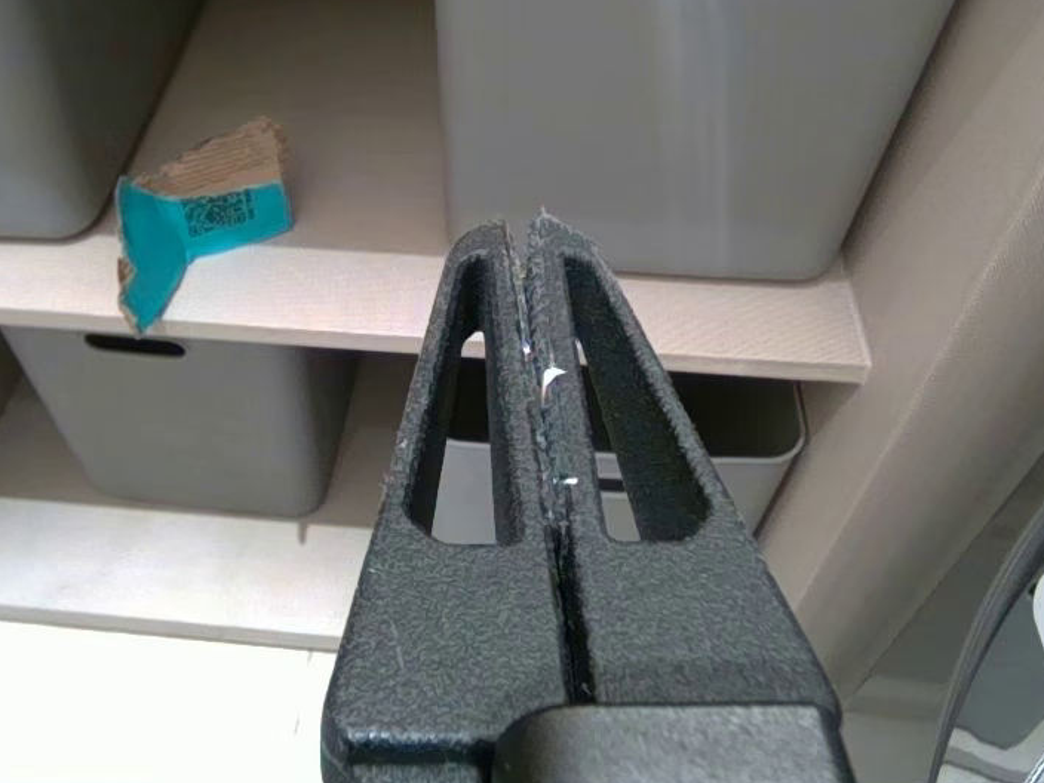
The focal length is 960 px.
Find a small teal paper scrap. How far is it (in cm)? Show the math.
Location: (202, 220)
Endpoints: (118, 263), (286, 188)
Apparent span = √((286 - 118)² + (263 - 188)²) = 184 px
True span ≈ 11.1 cm
Depth = focal length · true span / apparent span = 960 · 11.1 / 184 = 57.9 cm
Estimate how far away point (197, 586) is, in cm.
86.7
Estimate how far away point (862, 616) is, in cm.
60.6
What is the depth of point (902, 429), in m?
0.49
